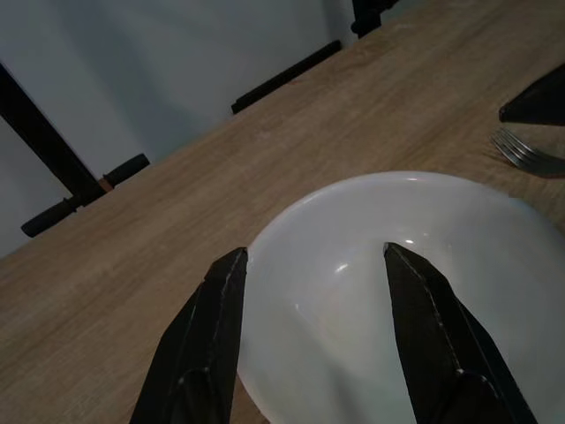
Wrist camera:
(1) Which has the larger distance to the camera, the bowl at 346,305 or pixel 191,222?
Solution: pixel 191,222
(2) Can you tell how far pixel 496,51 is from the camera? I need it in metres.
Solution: That's 0.374 m.
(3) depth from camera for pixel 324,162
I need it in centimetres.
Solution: About 31.4 cm.
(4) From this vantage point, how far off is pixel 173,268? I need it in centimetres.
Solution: 26.5 cm from the camera.
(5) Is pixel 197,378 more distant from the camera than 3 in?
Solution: no
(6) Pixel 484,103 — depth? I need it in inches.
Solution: Around 12.4 in.
